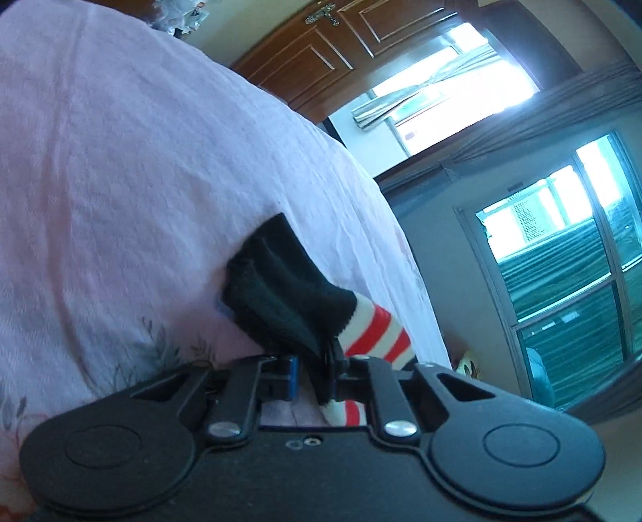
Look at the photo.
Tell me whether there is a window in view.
Yes, there is.

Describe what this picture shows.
A black gripper is over a pale pink sheet, at a dark piece of fabric with red and white stripes, with a wooden door, windows and curtains in the tilted background.

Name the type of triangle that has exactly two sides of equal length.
It is called an isosceles triangle.

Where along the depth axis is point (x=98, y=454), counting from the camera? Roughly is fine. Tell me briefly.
Looking through the camera, point (x=98, y=454) is about 44 mm away.

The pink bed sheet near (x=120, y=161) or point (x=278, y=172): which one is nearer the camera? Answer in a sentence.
The nearer to the camera, of the pink bed sheet near (x=120, y=161) and point (x=278, y=172), is the pink bed sheet near (x=120, y=161).

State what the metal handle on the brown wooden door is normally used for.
Opening and closing the door

